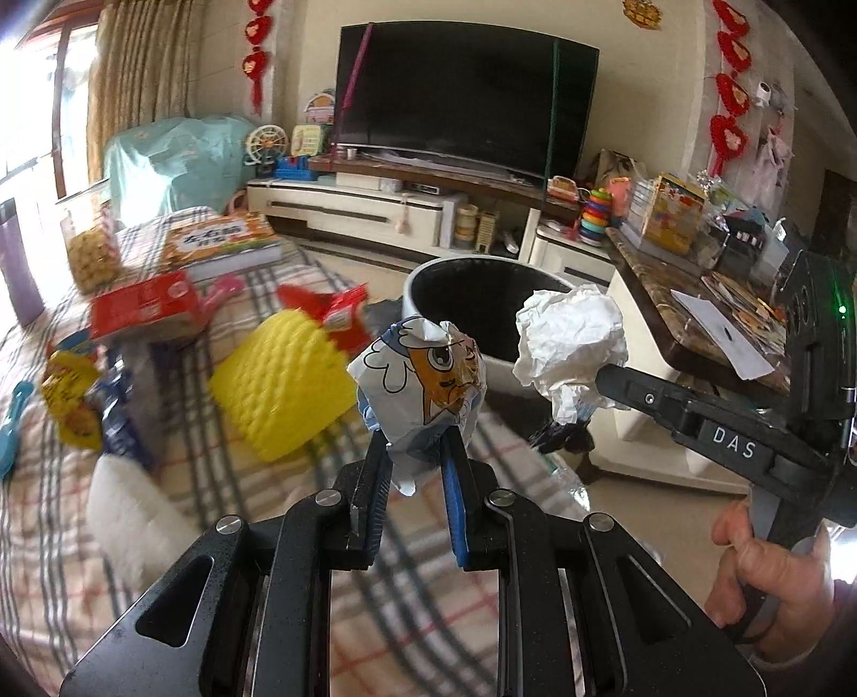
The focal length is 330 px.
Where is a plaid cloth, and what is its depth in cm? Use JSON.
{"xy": [412, 625], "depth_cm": 11.7}
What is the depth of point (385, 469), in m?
0.092
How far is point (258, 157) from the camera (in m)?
1.471
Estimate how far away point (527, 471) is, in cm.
18.6
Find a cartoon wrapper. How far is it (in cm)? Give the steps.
Position in the image: (421, 376)
Edge pixels: (371, 344), (447, 427)
Span in the image = √((447 − 371)² + (427 − 344)²) = 113 px
True span ≈ 3.4 cm
Distance = focal length × true span ÷ span in the image = 330 × 3.4 ÷ 113 = 9.9 cm
